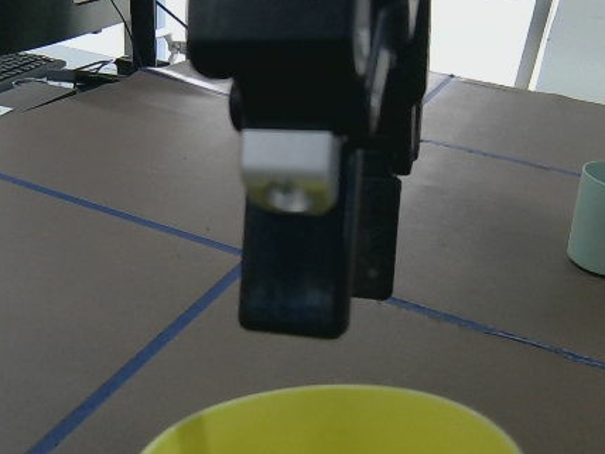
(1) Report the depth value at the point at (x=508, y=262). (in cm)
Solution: 59.4 cm
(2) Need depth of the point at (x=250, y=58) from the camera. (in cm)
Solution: 9.1 cm
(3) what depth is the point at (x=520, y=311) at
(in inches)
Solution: 20.5 in
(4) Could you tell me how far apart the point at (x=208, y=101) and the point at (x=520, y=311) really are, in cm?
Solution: 55.9 cm
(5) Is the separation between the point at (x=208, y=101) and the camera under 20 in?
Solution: No
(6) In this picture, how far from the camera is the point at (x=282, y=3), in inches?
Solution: 3.4 in
